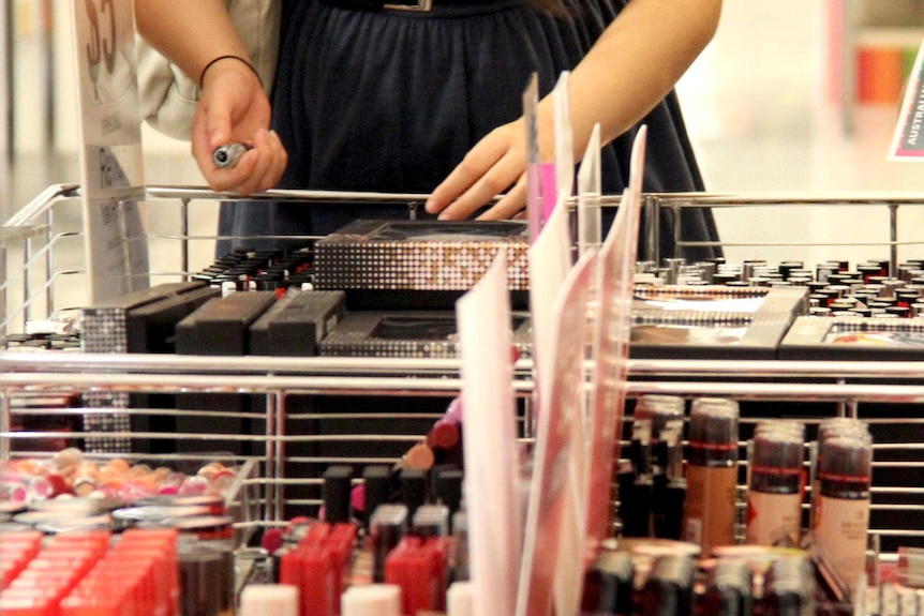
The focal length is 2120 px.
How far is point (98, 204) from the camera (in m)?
1.804
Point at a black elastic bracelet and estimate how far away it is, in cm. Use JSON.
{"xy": [228, 58], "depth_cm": 216.2}
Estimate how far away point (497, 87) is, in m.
2.317
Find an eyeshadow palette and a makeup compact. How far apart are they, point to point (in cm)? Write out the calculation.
Eyeshadow palette: pixel (406, 334), depth ~ 161.3 cm
Makeup compact: pixel (419, 261), depth ~ 173.2 cm
Offset across the image ~ 5.9 cm
Depth offset = 173.2 - 161.3 = 11.9 cm
Distance = sqrt(offset across the image**2 + depth offset**2) = sqrt(5.9**2 + 11.9**2) = 13.3 cm
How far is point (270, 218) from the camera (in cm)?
243.0
